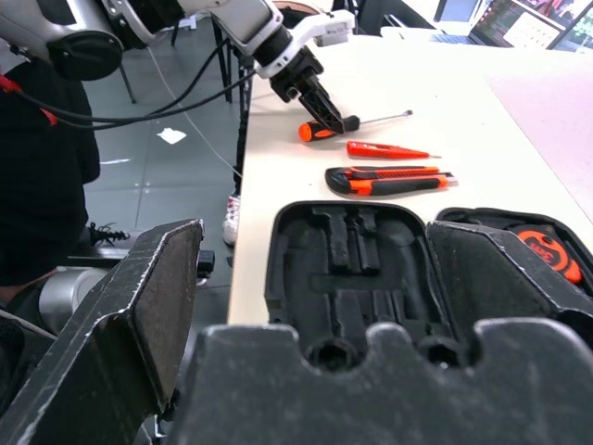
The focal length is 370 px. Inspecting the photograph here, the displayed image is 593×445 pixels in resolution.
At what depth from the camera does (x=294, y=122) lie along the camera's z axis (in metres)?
0.48

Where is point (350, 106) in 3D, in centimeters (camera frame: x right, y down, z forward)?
(8.0, -15.8, 51.7)

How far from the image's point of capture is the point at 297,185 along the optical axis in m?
0.40

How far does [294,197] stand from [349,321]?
15.4 cm

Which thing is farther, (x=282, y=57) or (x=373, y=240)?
(x=282, y=57)

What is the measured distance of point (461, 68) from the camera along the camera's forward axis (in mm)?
630

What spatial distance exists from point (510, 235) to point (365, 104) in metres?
0.48

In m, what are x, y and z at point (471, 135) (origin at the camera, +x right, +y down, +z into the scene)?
(0.235, -0.110, 0.487)

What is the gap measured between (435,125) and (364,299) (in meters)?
0.31

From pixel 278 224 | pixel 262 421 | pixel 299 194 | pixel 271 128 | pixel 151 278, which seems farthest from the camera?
pixel 271 128

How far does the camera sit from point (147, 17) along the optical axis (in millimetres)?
334

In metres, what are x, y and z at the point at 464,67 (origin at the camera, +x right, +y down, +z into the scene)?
(0.295, -0.261, 0.634)

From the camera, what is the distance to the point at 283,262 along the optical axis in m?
0.31

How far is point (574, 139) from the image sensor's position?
495 mm

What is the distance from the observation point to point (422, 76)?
596 millimetres

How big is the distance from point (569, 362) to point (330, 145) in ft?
1.39

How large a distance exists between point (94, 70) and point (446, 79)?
51.0cm

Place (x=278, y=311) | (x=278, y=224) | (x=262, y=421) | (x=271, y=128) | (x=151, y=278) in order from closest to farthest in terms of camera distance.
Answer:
1. (x=262, y=421)
2. (x=151, y=278)
3. (x=278, y=311)
4. (x=278, y=224)
5. (x=271, y=128)

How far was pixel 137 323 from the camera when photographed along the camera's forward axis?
0.06 m

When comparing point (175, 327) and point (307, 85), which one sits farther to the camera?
point (307, 85)

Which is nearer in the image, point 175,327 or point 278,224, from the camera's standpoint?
point 175,327

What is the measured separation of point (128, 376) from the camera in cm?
6.1

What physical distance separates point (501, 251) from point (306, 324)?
230mm
